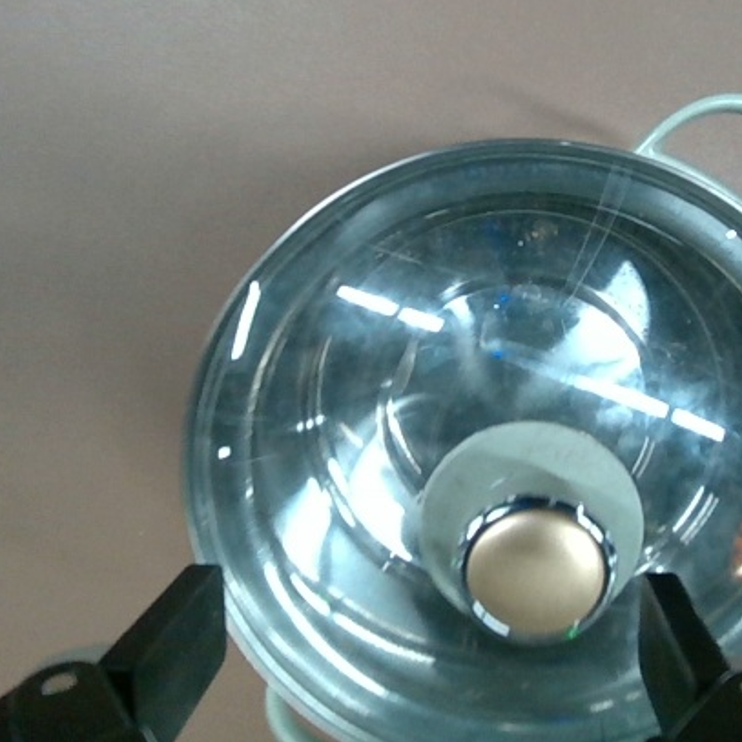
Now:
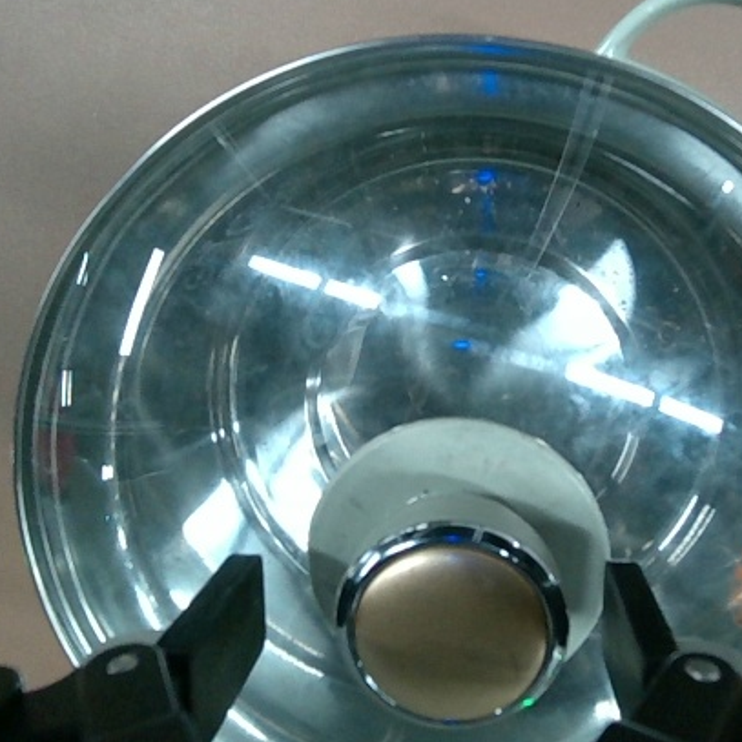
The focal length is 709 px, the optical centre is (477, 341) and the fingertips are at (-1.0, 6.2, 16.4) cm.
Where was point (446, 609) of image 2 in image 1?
[532, 556]
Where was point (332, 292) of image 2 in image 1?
[404, 318]
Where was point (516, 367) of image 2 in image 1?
[557, 381]
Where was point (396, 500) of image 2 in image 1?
[489, 480]
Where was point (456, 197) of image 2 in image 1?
[510, 240]
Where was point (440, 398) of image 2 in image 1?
[491, 404]
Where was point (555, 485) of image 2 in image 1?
[605, 472]
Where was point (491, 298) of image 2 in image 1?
[536, 323]
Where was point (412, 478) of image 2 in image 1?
[501, 464]
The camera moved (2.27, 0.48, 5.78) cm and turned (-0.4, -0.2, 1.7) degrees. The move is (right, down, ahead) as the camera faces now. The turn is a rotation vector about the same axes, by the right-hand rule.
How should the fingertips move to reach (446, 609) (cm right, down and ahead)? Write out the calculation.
Match in image 1: (532, 556)
Lens distortion: small
Without the rotation = (532, 556) rotated by (0.4, 0.2, -1.7) degrees = (541, 549)
Disparity in x = 541 - 446 = 95 px
Pixels from centre = 541 - 477 = 64 px
Depth = (focal length * move right - pixels from centre * move ahead) / disparity = (709 * 2.27 - 64 * 5.78) / 95 = (1609.43 - 369.92) / 95 = 1239.51 / 95 = 13.0 cm
Right of the camera = (x - centre x) * depth / focal length = (446 - 477) * 13.0 / 709 = -0.6 cm
Down from the camera = (y - centre y) * depth / focal length = (609 - 341) * 13.0 / 709 = 4.9 cm
From the fingertips = (right, down, depth) - fingertips = (-0.6, 4.9, 13.0) - (-1.0, 6.2, 16.4) = (0.4, -1.3, -3.4) cm
Between the fingers? maybe
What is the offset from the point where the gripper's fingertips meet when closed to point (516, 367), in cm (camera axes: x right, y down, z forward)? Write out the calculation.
Match in image 1: (557, 381)
Lens distortion: small
Without the rotation = (557, 381) rotated by (0.4, 0.2, -1.7) degrees = (561, 374)
Disparity in x = 561 - 516 = 45 px
Pixels from centre = 561 - 477 = 84 px
Depth = (focal length * move right - pixels from centre * move ahead) / disparity = (709 * 2.27 - 84 * 5.78) / 45 = (1609.43 - 485.52) / 45 = 1123.91 / 45 = 25.0 cm
Right of the camera = (x - centre x) * depth / focal length = (516 - 477) * 25.0 / 709 = 1.4 cm
Down from the camera = (y - centre y) * depth / focal length = (367 - 341) * 25.0 / 709 = 0.9 cm
From the fingertips = (right, down, depth) - fingertips = (1.4, 0.9, 25.0) - (-1.0, 6.2, 16.4) = (2.4, -5.3, 8.6) cm
Between the fingers? no
